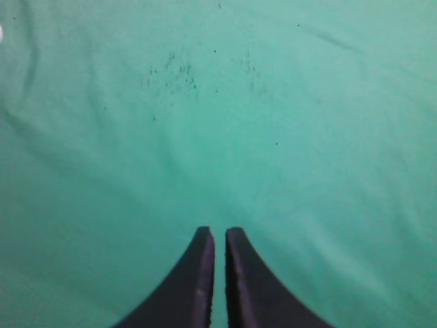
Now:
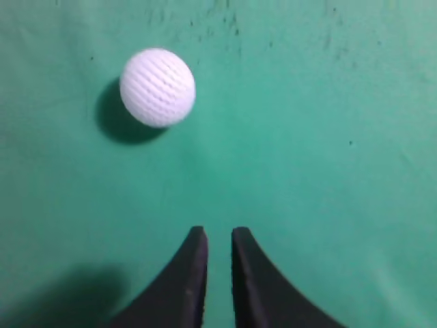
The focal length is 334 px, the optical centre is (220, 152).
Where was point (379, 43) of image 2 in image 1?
[285, 84]
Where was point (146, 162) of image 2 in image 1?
[140, 169]
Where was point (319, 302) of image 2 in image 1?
[274, 263]
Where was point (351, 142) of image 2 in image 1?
[277, 143]
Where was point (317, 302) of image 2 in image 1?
[273, 263]
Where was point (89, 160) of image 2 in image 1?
[103, 170]
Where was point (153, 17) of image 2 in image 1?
[143, 82]
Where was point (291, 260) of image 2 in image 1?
[248, 232]
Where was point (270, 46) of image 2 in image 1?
[216, 92]
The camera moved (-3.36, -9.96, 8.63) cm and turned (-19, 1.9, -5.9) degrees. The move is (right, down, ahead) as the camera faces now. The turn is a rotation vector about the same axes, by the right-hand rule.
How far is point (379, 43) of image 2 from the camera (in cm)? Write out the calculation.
Same point in image 1: (285, 84)
Lens distortion: small
Corrected for the turn = (285, 84) rotated by (19, -1.9, 5.9) degrees = (295, -36)
Shift in x = 295 − 379 = -84 px
Pixels from centre = 295 − 220 = 75 px
Depth = (focal length × move right − pixels from centre × move ahead) ÷ shift = (334 × (-3.36) − 75 × 8.63) ÷ (-84) = (-1122.24 − 647.25) ÷ (-84) = -1769.49 ÷ (-84) = 21.1 cm
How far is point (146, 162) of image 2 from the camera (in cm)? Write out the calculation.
Same point in image 1: (140, 169)
Lens distortion: small
Corrected for the turn = (140, 169) rotated by (19, -1.9, 5.9) degrees = (129, 46)
Shift in y = 46 − 162 = -116 px
Pixels from centre = 46 − 152 = -106 px
Depth = (focal length × move down − pixels from centre × move ahead) ÷ shift = (334 × (-9.96) − (-106) × 8.63) ÷ (-116) = (-3326.64 − (-914.78)) ÷ (-116) = -2411.86 ÷ (-116) = 20.8 cm
